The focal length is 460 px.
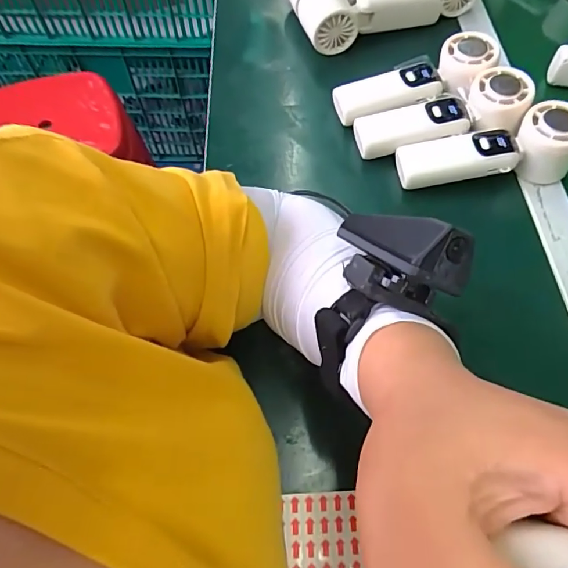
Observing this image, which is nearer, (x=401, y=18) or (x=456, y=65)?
(x=456, y=65)

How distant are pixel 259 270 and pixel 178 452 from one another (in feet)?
0.360

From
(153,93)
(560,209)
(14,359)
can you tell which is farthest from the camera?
(153,93)

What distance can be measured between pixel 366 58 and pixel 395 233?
37.4 centimetres

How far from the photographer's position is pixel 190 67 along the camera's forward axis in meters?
1.129

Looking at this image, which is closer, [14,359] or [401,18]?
[14,359]

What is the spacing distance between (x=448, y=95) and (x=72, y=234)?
37.9 cm

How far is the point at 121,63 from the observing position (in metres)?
1.144

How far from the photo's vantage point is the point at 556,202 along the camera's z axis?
40.8 centimetres

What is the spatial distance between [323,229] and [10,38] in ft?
3.838

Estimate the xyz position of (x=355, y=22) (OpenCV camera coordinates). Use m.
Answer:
(0.082, -0.296, 0.494)

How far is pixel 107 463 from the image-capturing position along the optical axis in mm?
192

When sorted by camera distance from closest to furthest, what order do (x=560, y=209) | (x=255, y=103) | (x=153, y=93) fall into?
(x=560, y=209)
(x=255, y=103)
(x=153, y=93)

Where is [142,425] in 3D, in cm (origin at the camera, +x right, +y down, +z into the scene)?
(-5.8, 5.8, 20.4)

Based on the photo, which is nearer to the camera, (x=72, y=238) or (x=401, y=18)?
(x=72, y=238)

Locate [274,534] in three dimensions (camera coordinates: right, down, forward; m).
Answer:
(-0.003, 0.127, 0.248)

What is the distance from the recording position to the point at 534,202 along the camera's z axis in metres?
0.414

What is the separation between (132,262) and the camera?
217 mm

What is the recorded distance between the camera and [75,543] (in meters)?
0.178

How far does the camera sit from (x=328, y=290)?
25.6 centimetres

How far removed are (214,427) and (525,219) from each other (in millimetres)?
361

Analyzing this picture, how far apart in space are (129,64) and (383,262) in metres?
1.161

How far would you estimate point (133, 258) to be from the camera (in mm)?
216
